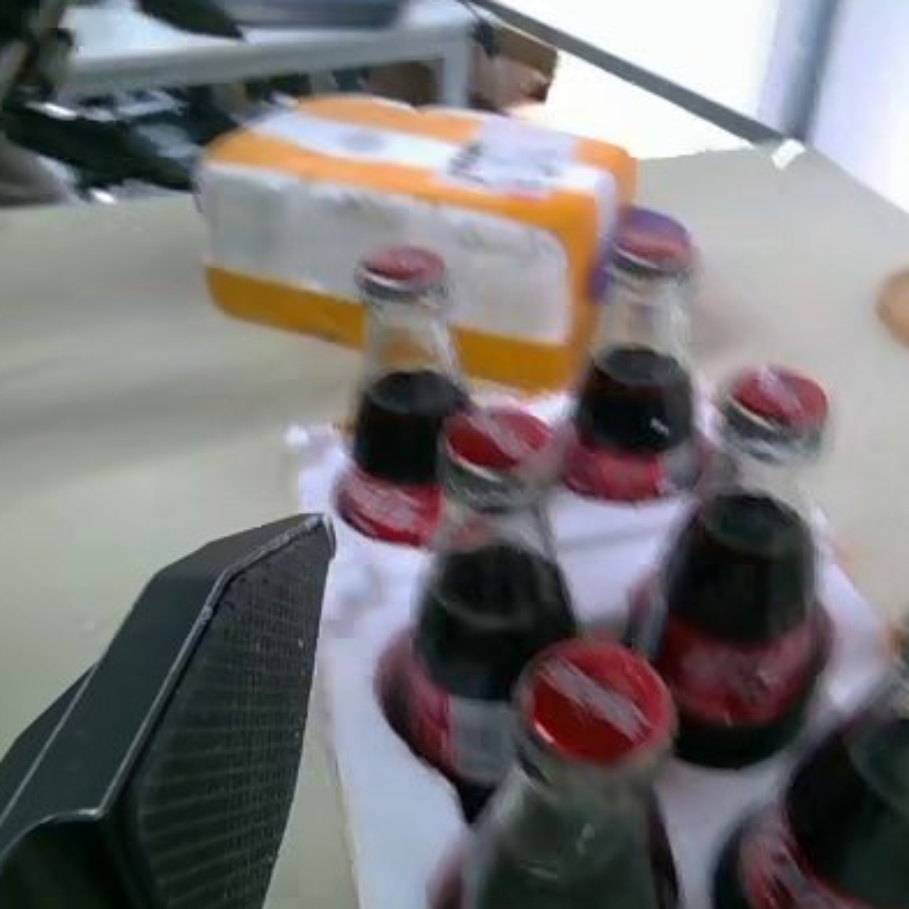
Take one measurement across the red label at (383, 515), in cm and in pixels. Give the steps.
True span ≈ 2.0 cm
Opposite edges: (378, 540), (391, 484)
Apparent span = √((391 - 378)² + (540 - 484)²) = 57 px
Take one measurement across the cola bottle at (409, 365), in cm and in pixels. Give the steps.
True span ≈ 9.7 cm
Opposite edges: (393, 543), (421, 248)
Apparent span = √((421 - 393)² + (543 - 248)²) = 296 px
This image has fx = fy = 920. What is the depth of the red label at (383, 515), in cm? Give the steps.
Distance from the camera = focal length · true span / apparent span = 920 · 2.0 / 57 = 32.3 cm
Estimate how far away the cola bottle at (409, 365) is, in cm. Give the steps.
Distance from the camera = focal length · true span / apparent span = 920 · 9.7 / 296 = 30.1 cm
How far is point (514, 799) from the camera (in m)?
0.17
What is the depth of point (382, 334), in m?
0.29
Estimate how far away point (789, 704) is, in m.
0.27
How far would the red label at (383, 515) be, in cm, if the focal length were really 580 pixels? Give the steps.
Distance from the camera = focal length · true span / apparent span = 580 · 2.0 / 57 = 20.4 cm
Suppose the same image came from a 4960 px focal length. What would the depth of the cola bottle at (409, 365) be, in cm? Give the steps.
Distance from the camera = focal length · true span / apparent span = 4960 · 9.7 / 296 = 162.5 cm
